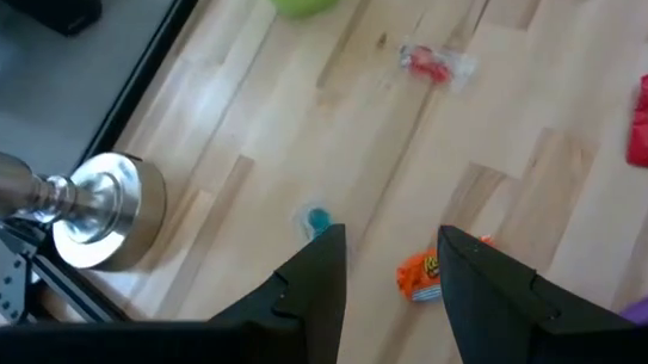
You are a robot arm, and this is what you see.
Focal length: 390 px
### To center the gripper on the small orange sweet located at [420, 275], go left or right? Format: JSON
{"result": "right"}

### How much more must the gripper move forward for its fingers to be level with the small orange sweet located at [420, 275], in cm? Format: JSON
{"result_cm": 15.8}

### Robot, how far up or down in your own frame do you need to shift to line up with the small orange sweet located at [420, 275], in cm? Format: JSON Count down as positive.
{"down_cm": 12.0}

